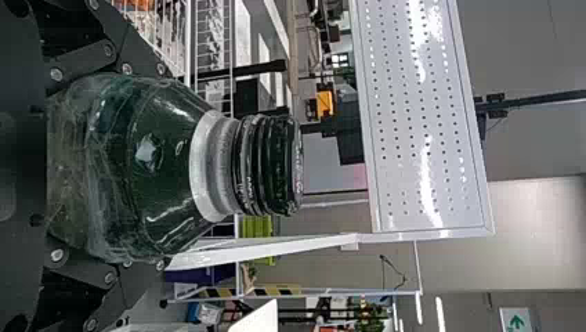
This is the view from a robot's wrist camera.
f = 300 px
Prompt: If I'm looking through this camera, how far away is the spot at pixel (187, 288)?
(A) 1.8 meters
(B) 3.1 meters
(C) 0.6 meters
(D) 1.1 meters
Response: A

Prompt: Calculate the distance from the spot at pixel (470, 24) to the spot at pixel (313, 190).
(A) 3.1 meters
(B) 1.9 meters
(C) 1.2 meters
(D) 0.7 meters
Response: B

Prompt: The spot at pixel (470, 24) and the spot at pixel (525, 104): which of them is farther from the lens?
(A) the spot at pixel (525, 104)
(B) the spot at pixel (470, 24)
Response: B

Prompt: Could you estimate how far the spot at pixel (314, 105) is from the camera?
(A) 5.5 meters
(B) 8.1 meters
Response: B

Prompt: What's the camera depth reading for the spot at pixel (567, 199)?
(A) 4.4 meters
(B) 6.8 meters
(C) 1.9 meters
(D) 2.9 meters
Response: C

